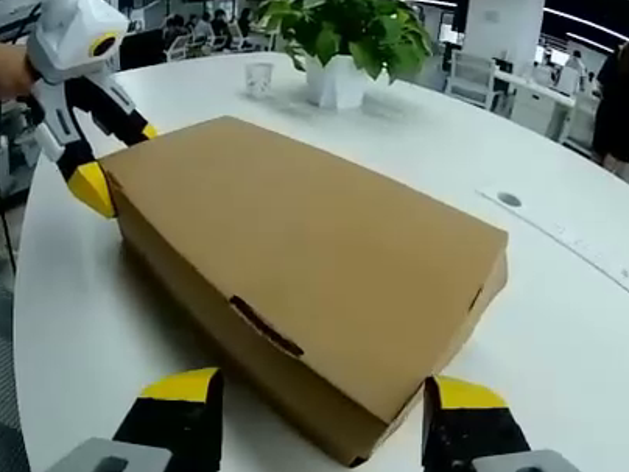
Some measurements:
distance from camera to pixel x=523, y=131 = 80.1 centimetres
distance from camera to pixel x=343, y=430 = 12.5 centimetres
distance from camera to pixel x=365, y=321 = 12.3 centimetres
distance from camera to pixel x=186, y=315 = 21.8 centimetres
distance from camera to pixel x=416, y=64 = 59.0 centimetres
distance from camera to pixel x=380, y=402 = 10.1 centimetres
